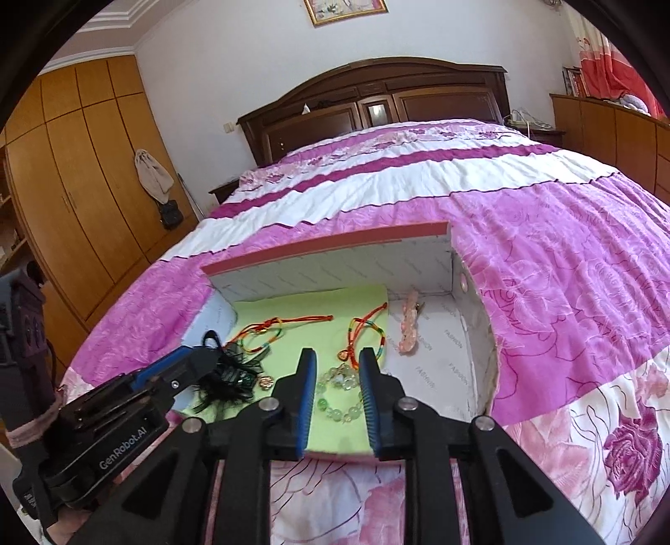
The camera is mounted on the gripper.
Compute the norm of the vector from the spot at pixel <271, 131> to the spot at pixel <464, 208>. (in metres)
1.740 metres.
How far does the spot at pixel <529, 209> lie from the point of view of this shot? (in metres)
0.306 metres.
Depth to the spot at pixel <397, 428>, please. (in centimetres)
6.9 centimetres.
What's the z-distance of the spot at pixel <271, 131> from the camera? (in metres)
1.583 metres.
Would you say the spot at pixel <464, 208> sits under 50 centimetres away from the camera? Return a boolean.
True
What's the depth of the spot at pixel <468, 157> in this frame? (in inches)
24.3 inches.
